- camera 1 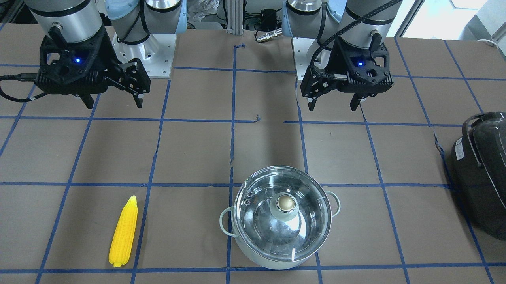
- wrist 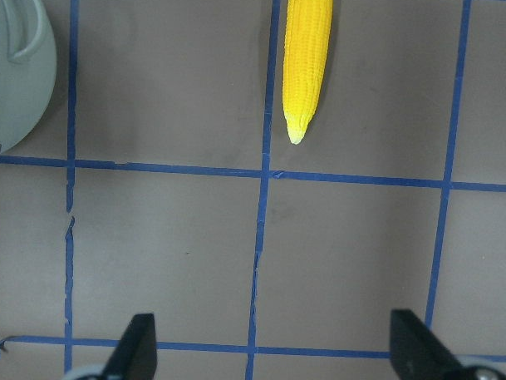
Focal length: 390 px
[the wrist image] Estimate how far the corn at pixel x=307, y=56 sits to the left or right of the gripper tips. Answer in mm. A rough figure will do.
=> 59 mm right
